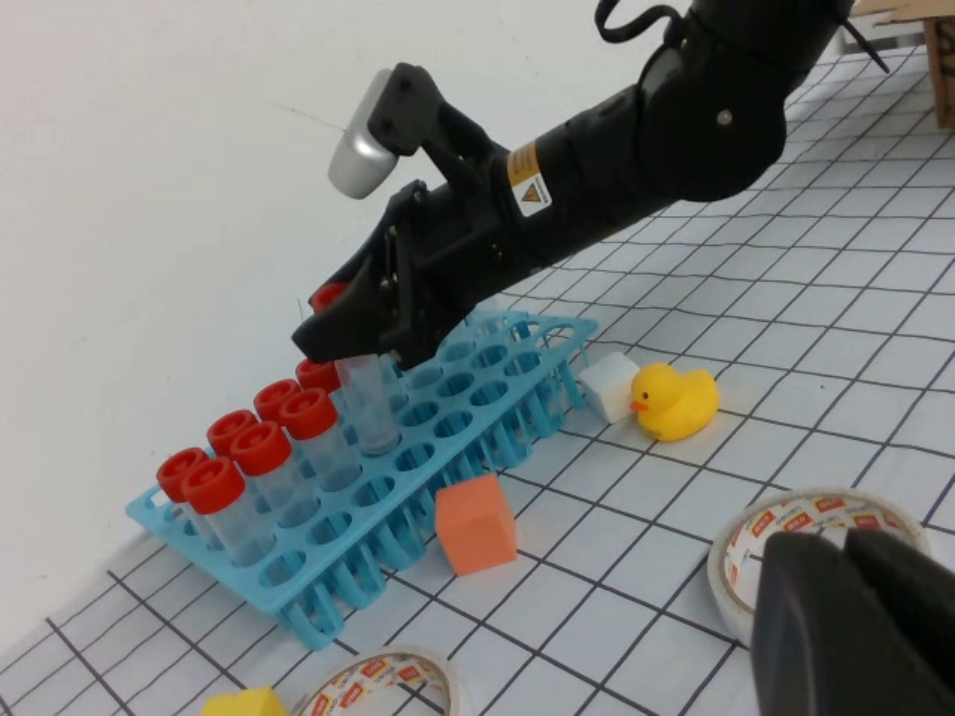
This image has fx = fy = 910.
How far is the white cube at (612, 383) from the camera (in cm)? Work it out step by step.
Physical size ≈ 3.8 cm
Edge pixels: (599, 361), (630, 412)
Apparent size = √((630 − 599)² + (412 − 361)²) = 60 px
Depth = focal length × physical size ÷ apparent size = 910 × 3.8 ÷ 60 = 57.6 cm
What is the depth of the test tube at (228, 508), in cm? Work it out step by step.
Physical size ≈ 6.1 cm
Edge pixels: (199, 464), (262, 559)
Apparent size = √((262 − 199)² + (559 − 464)²) = 114 px
Depth = focal length × physical size ÷ apparent size = 910 × 6.1 ÷ 114 = 48.7 cm
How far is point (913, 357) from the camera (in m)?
0.513
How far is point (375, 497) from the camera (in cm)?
52.2
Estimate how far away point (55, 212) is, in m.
0.580
